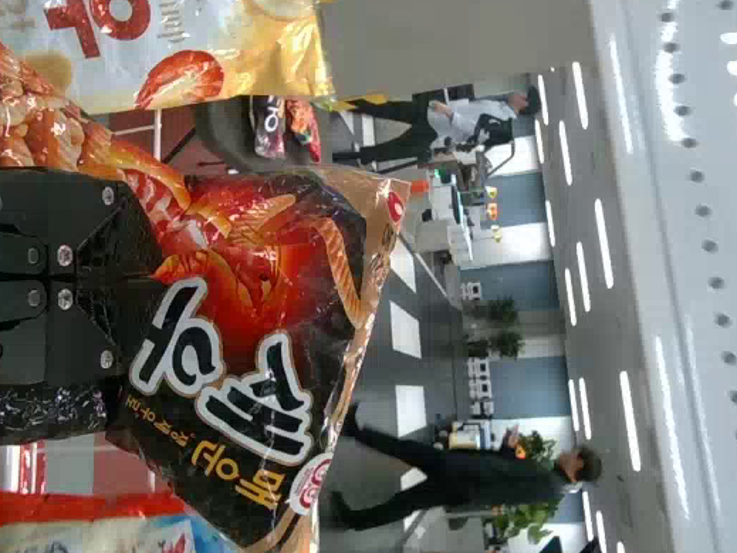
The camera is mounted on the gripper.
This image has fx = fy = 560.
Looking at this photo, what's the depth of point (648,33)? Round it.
10 inches.

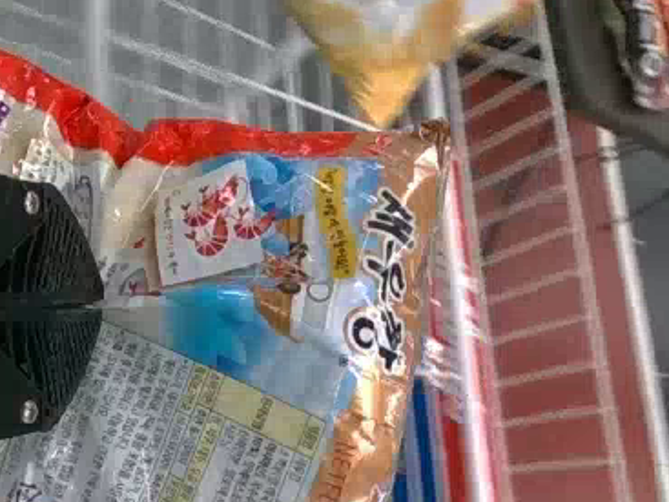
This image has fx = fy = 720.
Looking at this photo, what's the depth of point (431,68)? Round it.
19 inches.

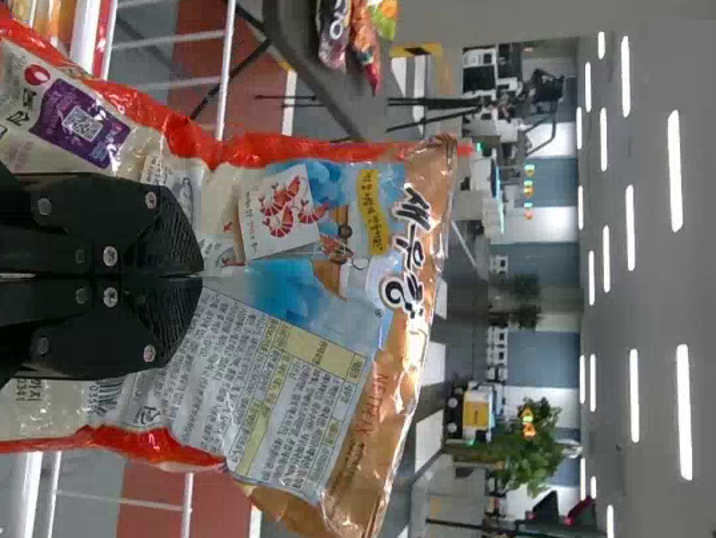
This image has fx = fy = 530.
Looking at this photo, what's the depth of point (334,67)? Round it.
45 inches.

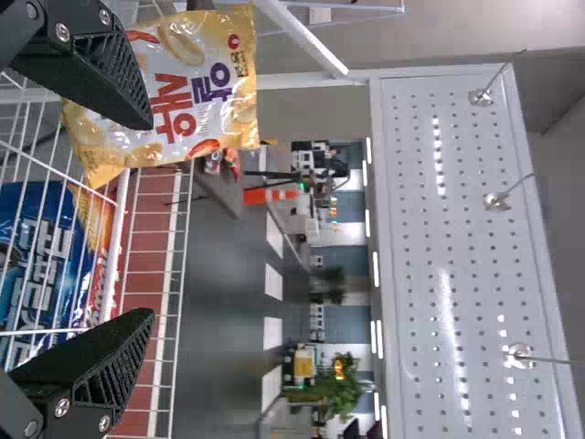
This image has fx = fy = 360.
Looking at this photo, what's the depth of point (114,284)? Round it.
19 inches.

